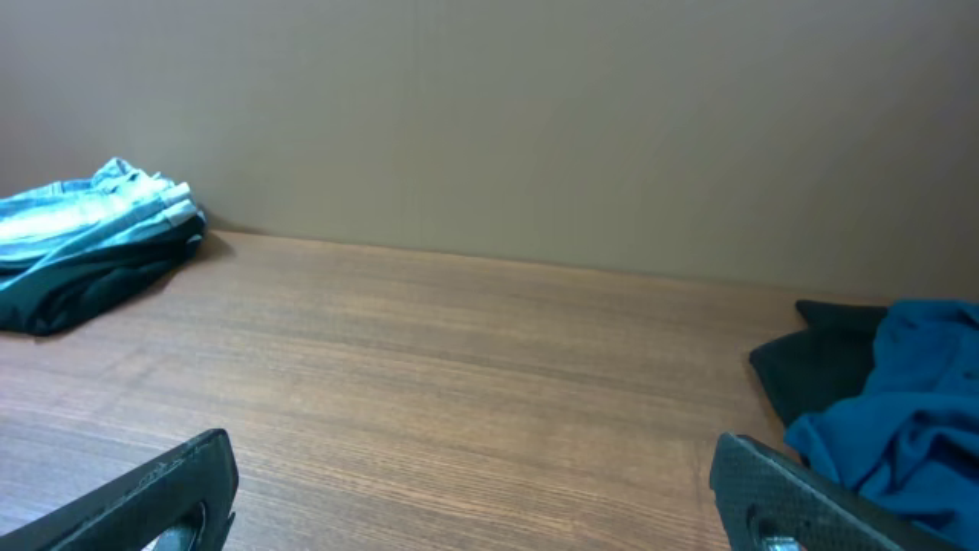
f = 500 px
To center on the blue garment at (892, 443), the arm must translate right.
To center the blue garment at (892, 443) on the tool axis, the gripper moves 0.23 meters to the right and 0.13 meters down.
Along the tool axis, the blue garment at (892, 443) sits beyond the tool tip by 0.14 meters.
